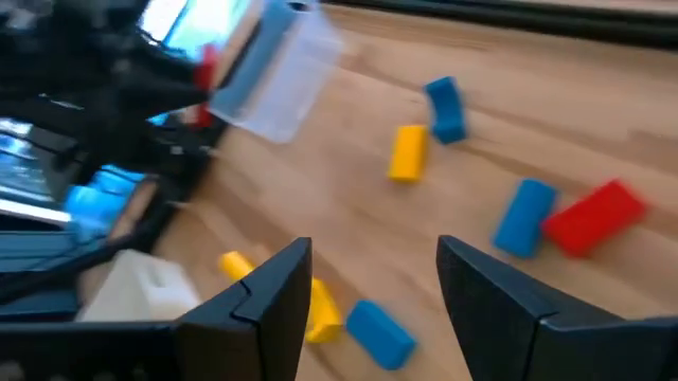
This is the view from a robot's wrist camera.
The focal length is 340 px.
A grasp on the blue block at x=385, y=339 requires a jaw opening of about 3.6cm.
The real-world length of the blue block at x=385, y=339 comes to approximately 6.4cm.
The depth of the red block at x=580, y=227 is 25.1cm.
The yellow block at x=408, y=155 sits 36.9cm from the camera.
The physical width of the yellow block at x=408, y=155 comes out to 3.3cm.
